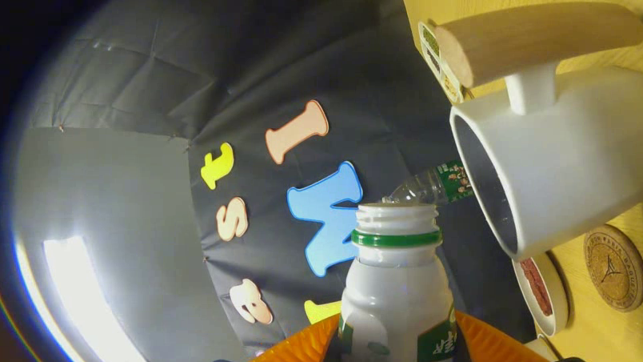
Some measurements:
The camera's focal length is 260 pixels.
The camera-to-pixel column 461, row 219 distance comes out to 65.3 centimetres.
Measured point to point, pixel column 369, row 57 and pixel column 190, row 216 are 129.5 centimetres apart.
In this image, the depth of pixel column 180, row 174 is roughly 149.8 centimetres.
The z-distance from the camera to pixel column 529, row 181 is 6.0 centimetres.
